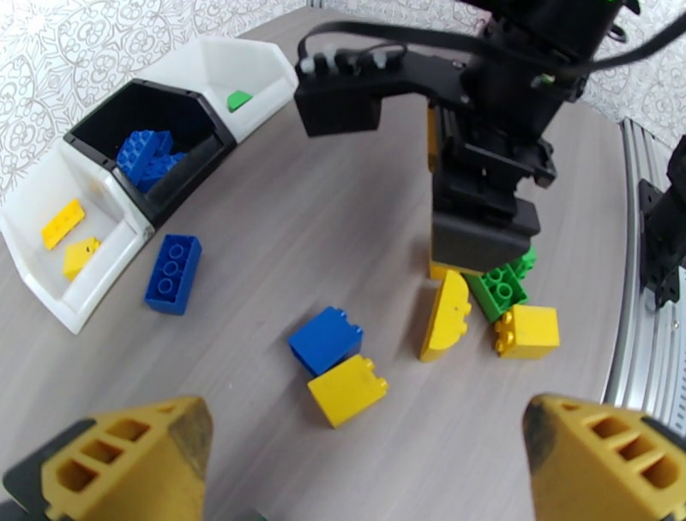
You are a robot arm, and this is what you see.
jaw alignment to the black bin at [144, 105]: Left by 25.4 cm, then up by 7.9 cm.
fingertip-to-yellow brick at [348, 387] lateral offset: Left by 0.7 cm.
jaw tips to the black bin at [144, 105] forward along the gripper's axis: 32.6 cm.
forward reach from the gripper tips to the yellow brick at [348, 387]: 9.0 cm.
